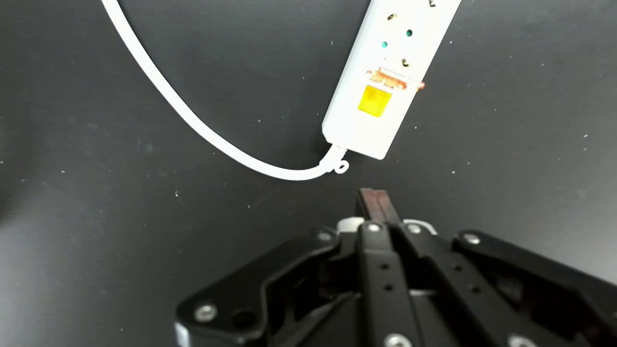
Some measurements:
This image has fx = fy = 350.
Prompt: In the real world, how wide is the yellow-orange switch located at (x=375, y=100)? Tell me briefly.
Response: I'd say 1.9cm.

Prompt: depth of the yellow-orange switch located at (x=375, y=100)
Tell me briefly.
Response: Around 25.8cm.

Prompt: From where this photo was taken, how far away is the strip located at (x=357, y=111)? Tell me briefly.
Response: Roughly 26.1cm from the viewpoint.

